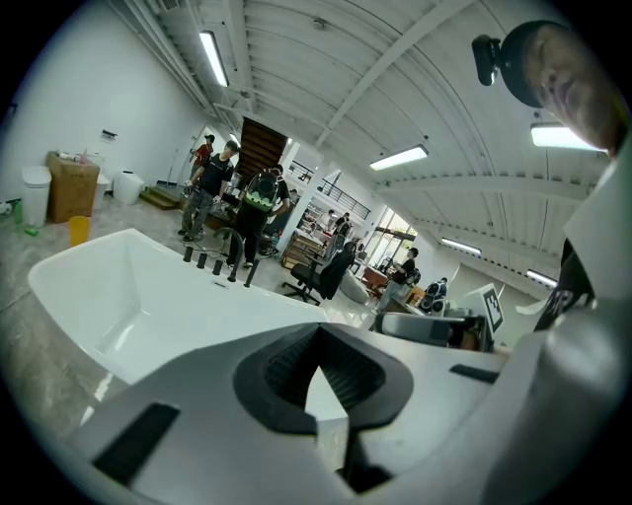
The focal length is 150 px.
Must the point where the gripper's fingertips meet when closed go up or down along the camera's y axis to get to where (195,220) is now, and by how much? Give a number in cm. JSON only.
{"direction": "up", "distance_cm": 49.4}

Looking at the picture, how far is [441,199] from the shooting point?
7.094 feet

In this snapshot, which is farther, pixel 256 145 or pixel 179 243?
pixel 256 145

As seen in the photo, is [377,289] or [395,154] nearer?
[395,154]

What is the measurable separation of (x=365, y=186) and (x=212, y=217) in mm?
3181

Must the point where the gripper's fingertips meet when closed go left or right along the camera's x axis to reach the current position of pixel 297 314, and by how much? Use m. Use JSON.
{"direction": "left", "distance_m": 0.107}

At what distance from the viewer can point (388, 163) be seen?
1821 mm

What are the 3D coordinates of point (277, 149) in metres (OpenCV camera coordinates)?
(-0.861, -2.409, 3.061)

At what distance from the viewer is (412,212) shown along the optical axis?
11.049 ft

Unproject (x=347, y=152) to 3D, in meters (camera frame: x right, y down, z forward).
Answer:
(0.626, -1.935, 2.560)

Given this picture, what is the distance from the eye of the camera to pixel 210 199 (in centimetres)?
174.6

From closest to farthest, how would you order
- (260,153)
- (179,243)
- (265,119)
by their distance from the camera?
(179,243) → (265,119) → (260,153)

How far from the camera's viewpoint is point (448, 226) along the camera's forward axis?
2.77 meters

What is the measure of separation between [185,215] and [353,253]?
2.31 metres

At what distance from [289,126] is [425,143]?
7.675 ft

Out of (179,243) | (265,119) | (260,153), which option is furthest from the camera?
(260,153)

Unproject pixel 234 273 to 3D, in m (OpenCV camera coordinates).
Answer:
(-0.444, 0.121, 0.769)

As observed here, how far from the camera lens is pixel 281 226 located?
3.23 m

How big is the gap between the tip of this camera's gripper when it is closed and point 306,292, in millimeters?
1905

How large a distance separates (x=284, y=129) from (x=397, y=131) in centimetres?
201.9

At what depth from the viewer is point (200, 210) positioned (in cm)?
173.1

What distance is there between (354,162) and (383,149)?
91.5 centimetres

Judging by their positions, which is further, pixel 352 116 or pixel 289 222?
pixel 289 222

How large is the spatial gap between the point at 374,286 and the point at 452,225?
2407mm

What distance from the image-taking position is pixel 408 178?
7.337ft

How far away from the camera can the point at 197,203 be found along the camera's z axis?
1675 mm

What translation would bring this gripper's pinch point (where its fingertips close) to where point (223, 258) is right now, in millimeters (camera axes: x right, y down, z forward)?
(-1268, 44, 1781)
